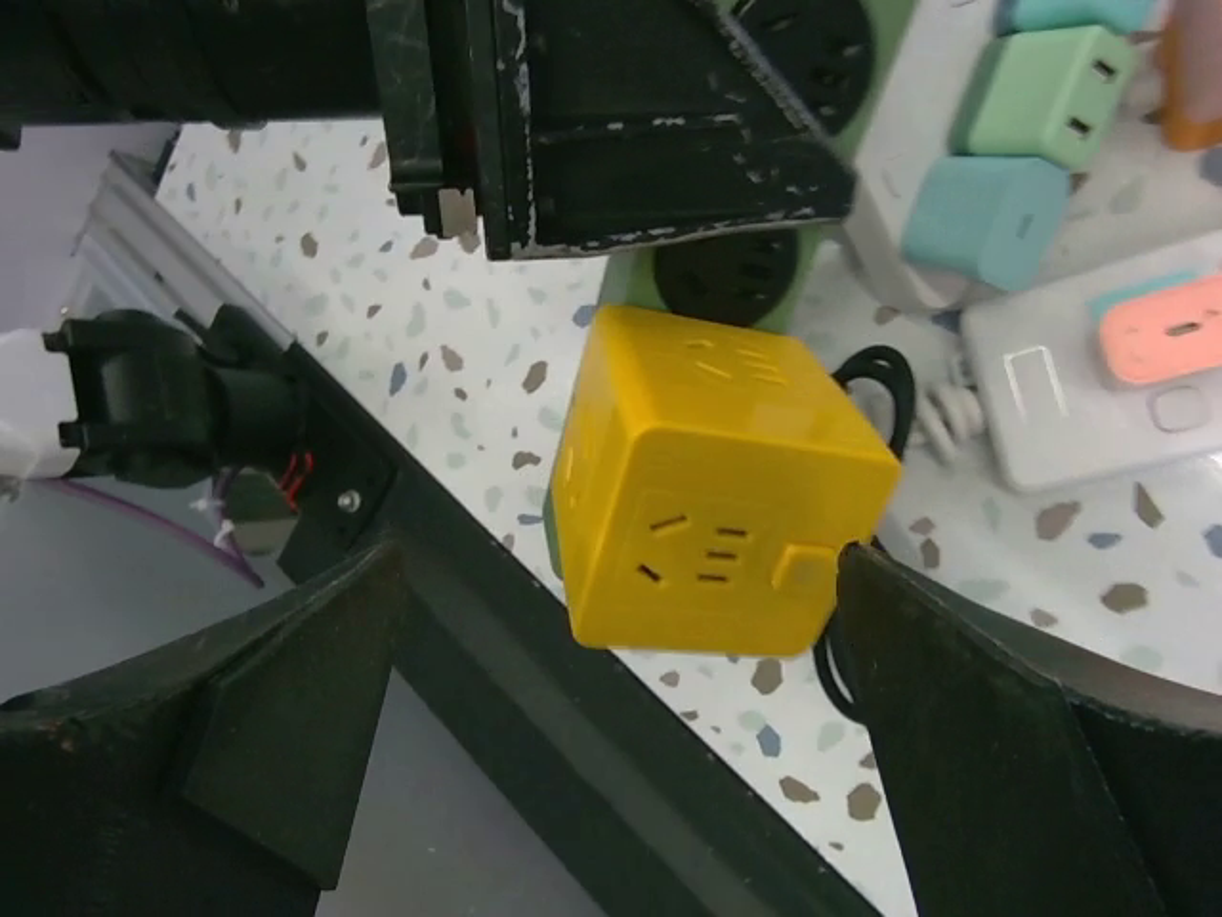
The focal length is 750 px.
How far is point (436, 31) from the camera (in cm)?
13.5
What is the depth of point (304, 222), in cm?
50.8
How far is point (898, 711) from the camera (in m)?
0.117
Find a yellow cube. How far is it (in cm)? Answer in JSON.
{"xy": [718, 472], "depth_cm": 14.2}
